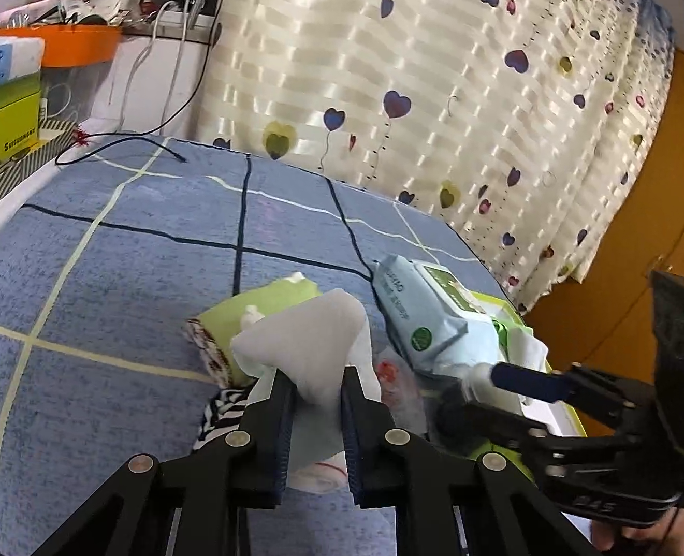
Input: what's the real distance the spot at <561, 206> to the spot at <470, 470>
Output: 108.3 cm
Input: what's the real distance the spot at <391, 308> to the spot at <173, 313>
Output: 22.3 cm
Input: what's the real distance the spot at <307, 346> to the spot at <305, 450>
Output: 4.8 cm
Input: What's farther from the viewpoint: the spot at <307, 346> or the spot at <561, 206>?
Output: The spot at <561, 206>
Input: Is the distance from the camera to the spot at <391, 308> smaller than the distance from the camera to the spot at <305, 450>? Reply YES or NO.
Output: NO
Input: Which object lies further away from the lens, the spot at <173, 313> or the spot at <456, 208>?
Output: The spot at <456, 208>
